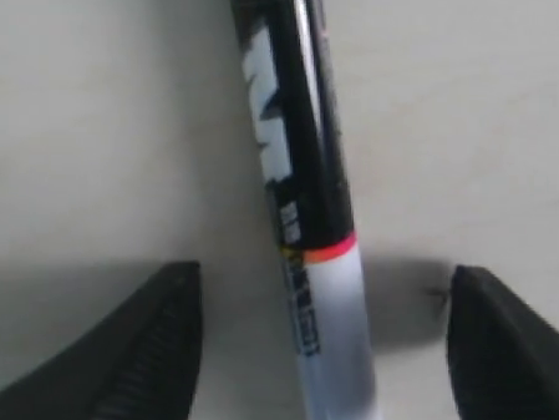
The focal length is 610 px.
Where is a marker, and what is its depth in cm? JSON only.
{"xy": [304, 162], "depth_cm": 9.7}
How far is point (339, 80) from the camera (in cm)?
10.8
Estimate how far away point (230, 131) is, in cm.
11.1
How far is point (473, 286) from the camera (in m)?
0.109
